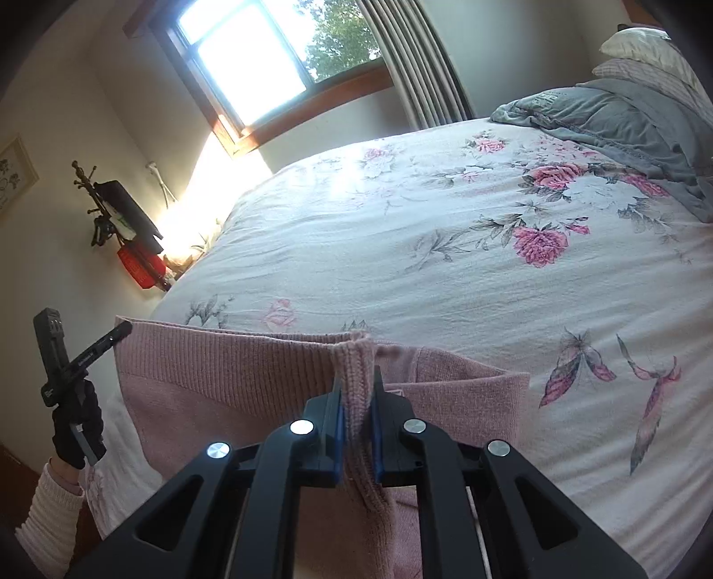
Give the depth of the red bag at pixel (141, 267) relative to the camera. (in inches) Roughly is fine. 65
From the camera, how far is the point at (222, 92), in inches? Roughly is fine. 57
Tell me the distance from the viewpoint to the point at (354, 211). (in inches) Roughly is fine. 24
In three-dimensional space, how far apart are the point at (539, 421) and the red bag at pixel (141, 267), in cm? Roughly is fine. 239
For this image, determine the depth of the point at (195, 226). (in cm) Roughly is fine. 230
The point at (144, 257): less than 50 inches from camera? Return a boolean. False
